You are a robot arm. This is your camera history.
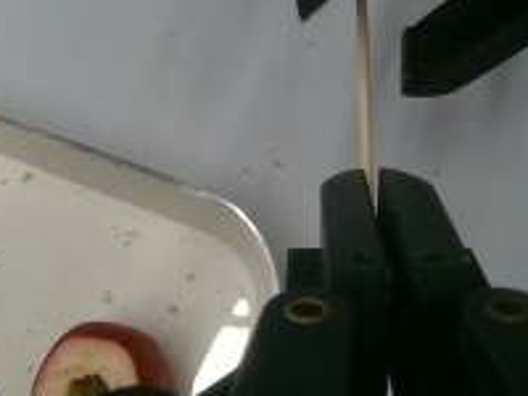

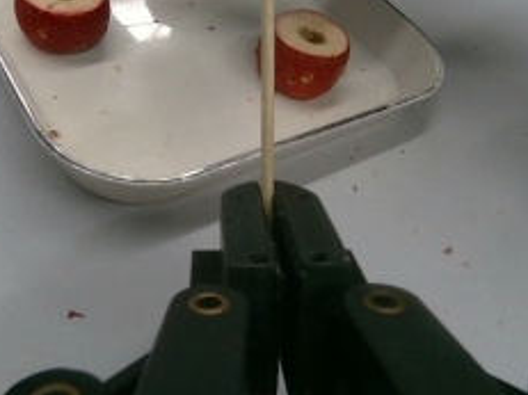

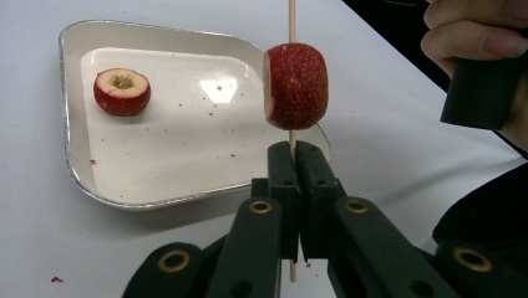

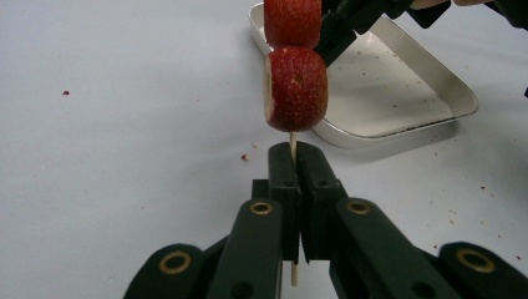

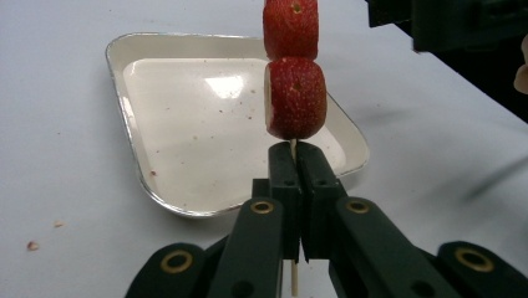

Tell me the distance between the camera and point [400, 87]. roughly 31.7 centimetres
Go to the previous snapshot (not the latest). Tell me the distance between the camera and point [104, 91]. roughly 15.1 centimetres
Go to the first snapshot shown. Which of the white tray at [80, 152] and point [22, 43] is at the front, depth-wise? the white tray at [80, 152]
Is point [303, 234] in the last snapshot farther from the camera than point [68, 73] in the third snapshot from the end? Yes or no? no
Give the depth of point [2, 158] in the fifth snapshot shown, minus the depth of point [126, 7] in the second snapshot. -5.5 centimetres
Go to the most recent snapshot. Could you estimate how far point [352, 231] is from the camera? roughly 6.0 centimetres
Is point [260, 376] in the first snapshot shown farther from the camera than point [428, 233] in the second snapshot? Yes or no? no
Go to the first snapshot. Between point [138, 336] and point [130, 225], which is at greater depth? point [130, 225]
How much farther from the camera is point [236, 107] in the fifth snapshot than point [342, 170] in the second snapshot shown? 3.0 centimetres
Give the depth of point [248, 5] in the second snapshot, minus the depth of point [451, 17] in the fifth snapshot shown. 10.3 centimetres
